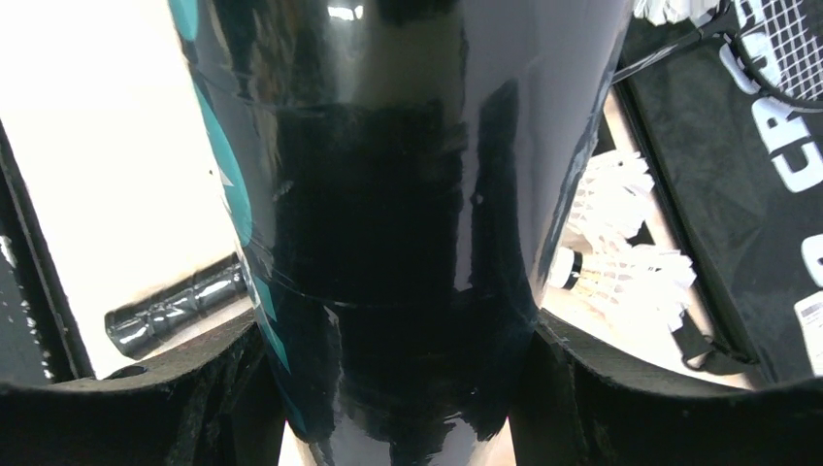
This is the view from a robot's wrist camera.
If a bug swapped left and right in a detector, which object would it wrongly call the right one, the tube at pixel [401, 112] or the white feather shuttlecock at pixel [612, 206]?
the tube

If someone denied that the white feather shuttlecock is farther from the camera than the tube, would they be right or wrong?
wrong

A point further along the ray from the tube past the white feather shuttlecock lies on which side of the white feather shuttlecock, right or left?
right

Suppose the planner mirrors the frame horizontally. Which side, left or right, holds the racket?
left

Would the racket need a longer hook than the tube to pull it in to the camera?
yes

